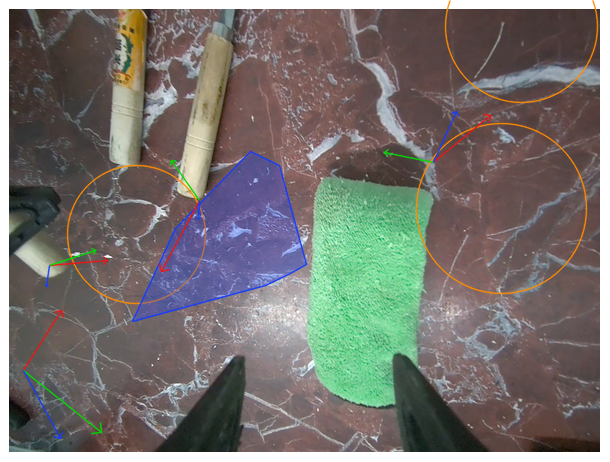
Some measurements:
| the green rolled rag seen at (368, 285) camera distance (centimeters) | 16.5 |
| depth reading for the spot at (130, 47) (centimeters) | 22.6 |
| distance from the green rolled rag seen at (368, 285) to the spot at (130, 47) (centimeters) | 27.6 |
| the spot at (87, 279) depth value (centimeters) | 33.2 |
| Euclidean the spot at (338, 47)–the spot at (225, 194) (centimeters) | 15.6 |
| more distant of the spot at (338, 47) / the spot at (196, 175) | spot at (196, 175) |
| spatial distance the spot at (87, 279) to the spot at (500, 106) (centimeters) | 46.7 |
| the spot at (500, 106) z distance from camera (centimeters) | 16.9 |
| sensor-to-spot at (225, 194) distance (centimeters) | 24.9 |
